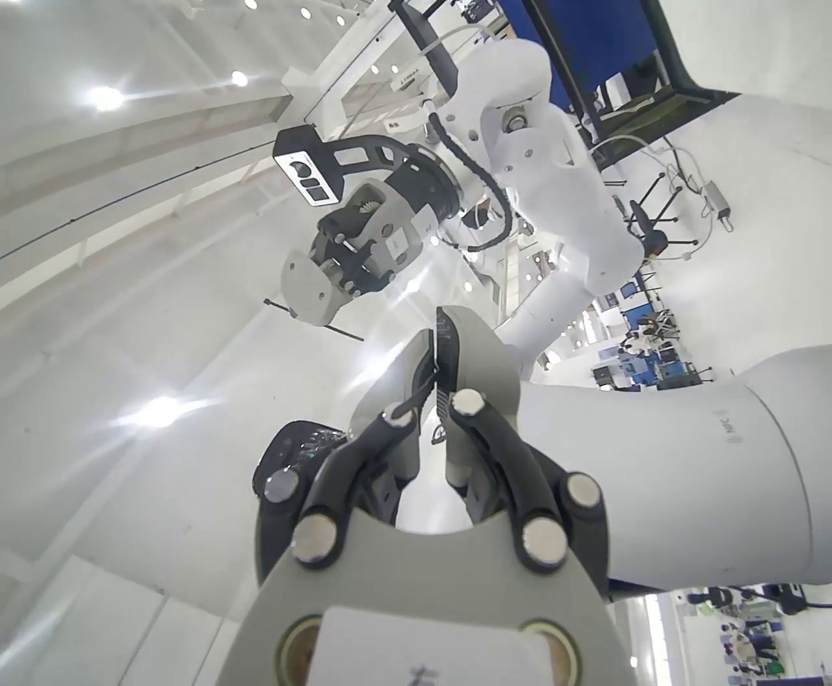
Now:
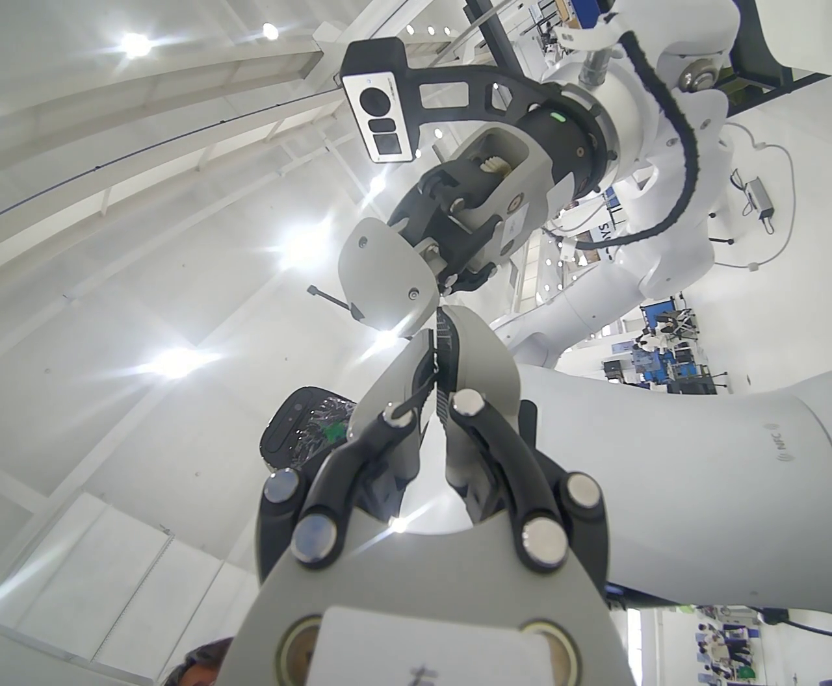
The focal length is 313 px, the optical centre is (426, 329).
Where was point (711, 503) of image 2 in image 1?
[677, 491]
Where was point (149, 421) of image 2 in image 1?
[136, 475]
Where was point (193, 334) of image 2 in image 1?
[177, 380]
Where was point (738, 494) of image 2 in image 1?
[700, 479]
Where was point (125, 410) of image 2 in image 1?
[109, 465]
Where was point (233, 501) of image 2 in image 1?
[228, 552]
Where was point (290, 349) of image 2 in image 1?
[278, 386]
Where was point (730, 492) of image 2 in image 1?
[693, 478]
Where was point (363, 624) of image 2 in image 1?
on the gripper
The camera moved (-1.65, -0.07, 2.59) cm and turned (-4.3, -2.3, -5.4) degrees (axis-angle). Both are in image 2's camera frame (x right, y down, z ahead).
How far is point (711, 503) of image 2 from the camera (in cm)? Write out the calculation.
Match in image 1: (677, 491)
Lens distortion: too large to triangulate
Estimated depth ≈ 25.8 cm
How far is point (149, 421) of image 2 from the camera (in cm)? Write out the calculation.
Match in image 1: (136, 475)
Lens distortion: too large to triangulate
Estimated depth ≈ 349.4 cm
